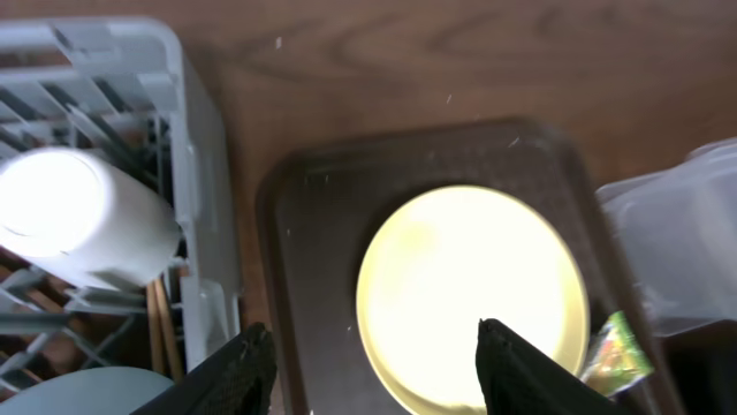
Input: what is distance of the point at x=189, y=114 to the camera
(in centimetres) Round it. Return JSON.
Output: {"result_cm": 22}
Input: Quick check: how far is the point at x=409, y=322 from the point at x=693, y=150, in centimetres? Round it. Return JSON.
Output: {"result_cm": 36}
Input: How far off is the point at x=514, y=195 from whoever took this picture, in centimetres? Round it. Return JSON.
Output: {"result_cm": 34}
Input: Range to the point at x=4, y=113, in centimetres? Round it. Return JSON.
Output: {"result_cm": 27}
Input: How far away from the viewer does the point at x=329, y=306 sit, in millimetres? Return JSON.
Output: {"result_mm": 285}
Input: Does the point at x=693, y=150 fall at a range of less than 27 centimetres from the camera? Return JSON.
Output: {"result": false}
